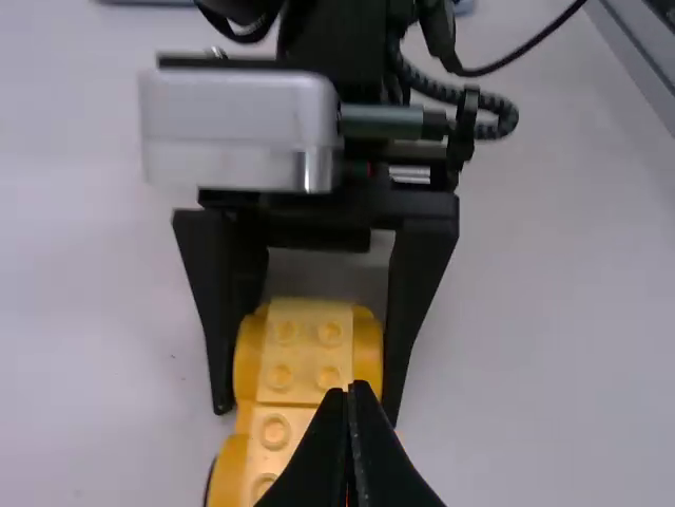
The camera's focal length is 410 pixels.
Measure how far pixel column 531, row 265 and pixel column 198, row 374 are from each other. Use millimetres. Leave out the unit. 175
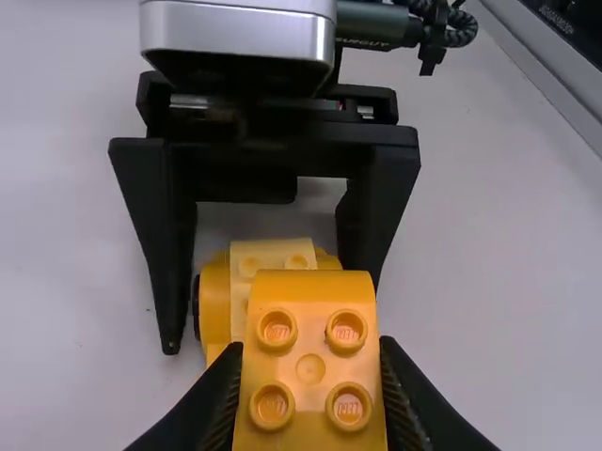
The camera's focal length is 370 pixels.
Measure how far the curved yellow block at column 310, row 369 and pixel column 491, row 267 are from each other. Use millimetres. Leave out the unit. 153
